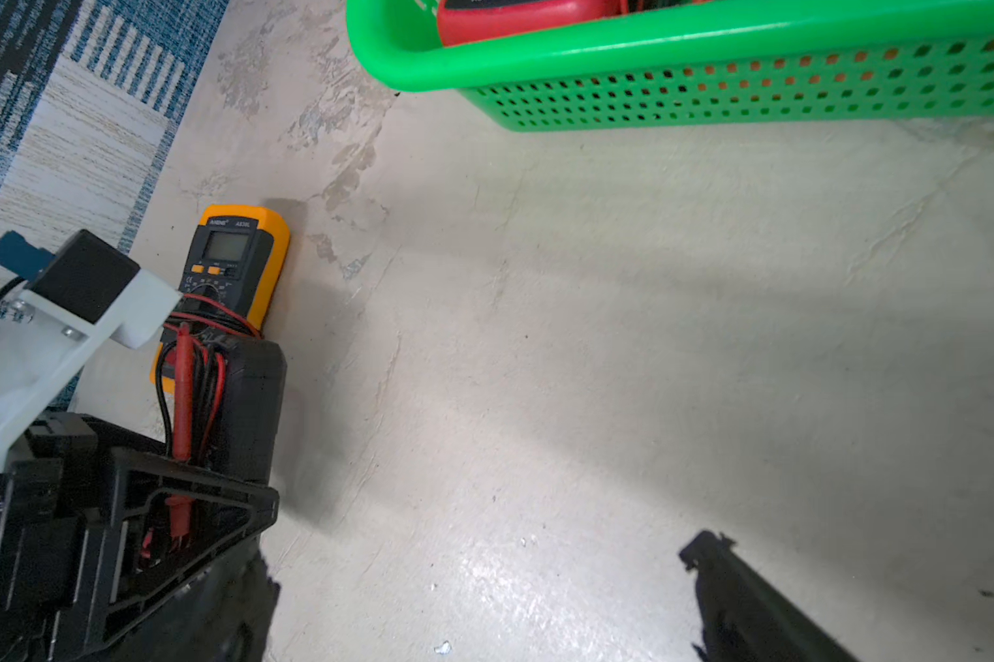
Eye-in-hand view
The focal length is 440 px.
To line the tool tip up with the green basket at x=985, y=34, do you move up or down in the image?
up
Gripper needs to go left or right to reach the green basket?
right
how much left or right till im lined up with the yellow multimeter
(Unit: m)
0.186 to the left
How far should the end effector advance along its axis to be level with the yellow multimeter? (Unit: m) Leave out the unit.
0.265
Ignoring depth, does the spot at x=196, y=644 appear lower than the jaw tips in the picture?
yes
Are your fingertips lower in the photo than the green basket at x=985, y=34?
yes
